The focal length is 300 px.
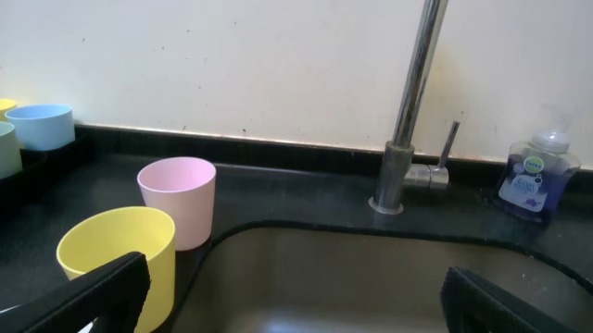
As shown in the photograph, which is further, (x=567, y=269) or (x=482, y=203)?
(x=482, y=203)

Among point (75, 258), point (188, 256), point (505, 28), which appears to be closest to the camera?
point (75, 258)

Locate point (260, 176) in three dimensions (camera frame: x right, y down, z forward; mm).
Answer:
(-53, 9, 444)

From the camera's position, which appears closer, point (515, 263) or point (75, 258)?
point (75, 258)

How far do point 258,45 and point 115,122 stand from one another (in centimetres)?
24.8

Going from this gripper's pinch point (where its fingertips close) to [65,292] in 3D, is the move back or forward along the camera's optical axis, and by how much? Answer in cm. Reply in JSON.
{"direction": "back", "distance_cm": 3.1}

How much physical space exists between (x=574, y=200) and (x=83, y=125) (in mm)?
754

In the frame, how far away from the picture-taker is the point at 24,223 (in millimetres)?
326

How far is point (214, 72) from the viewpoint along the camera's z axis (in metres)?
0.42

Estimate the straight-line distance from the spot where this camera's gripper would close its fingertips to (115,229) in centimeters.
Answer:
20.5

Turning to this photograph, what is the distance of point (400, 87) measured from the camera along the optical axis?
0.42m

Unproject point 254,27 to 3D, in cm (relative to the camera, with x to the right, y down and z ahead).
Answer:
(-5.6, -18.8, 39.7)

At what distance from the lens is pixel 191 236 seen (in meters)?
0.30

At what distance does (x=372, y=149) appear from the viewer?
1.511ft

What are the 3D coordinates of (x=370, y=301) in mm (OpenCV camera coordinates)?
(94, 169, 388)

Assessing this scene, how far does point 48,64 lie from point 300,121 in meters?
0.36

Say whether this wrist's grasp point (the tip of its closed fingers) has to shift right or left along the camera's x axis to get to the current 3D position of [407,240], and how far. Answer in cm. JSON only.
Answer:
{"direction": "right", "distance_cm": 13.1}

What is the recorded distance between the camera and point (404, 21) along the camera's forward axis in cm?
39.0

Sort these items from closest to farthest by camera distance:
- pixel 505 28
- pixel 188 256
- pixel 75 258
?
1. pixel 75 258
2. pixel 188 256
3. pixel 505 28

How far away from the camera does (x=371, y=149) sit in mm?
460

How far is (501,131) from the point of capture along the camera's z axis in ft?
1.48

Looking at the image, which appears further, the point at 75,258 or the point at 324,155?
the point at 324,155

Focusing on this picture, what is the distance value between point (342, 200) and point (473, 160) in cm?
22.2

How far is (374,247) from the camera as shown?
0.36 metres

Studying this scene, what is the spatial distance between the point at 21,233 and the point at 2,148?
0.371ft

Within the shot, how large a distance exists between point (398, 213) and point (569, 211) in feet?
0.86

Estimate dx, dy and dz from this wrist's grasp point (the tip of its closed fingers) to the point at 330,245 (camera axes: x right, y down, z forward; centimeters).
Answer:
(4.0, 6.2, 26.5)
